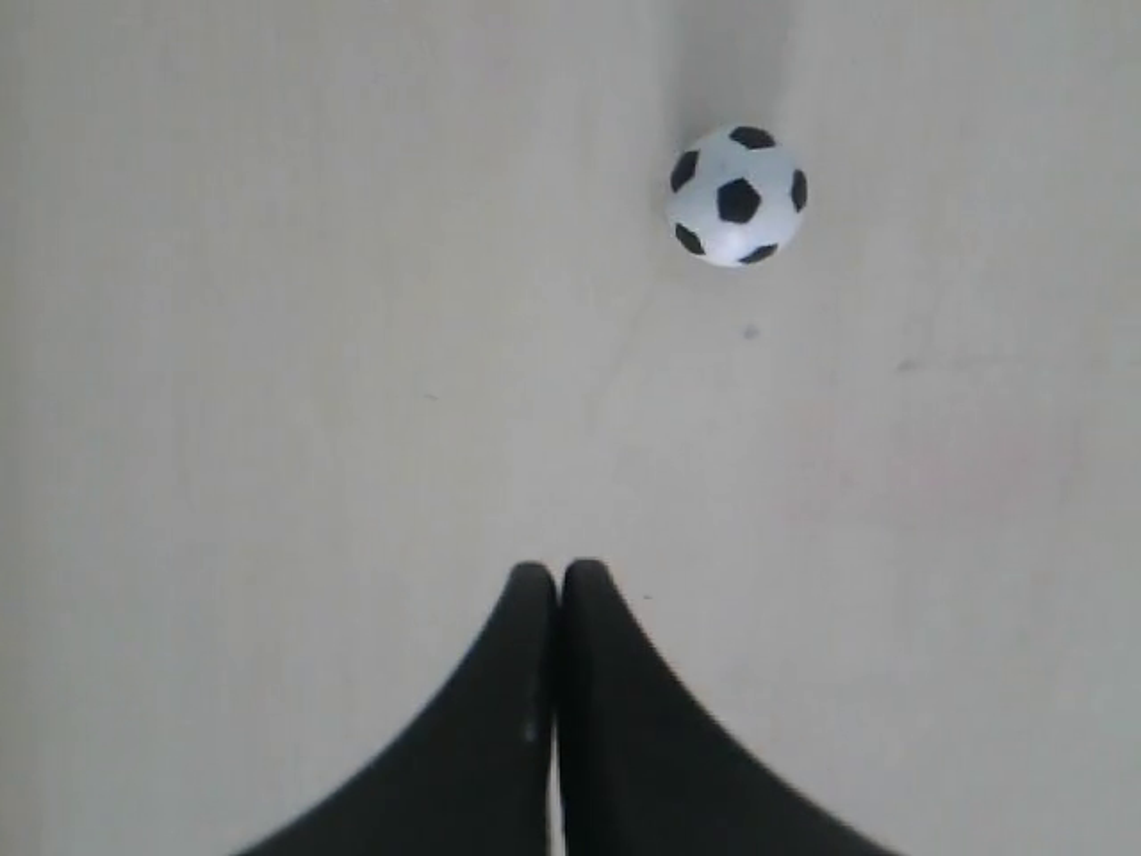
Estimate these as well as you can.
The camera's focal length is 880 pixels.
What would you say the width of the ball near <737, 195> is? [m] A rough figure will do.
0.03 m
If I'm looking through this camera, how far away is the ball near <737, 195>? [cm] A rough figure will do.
20 cm
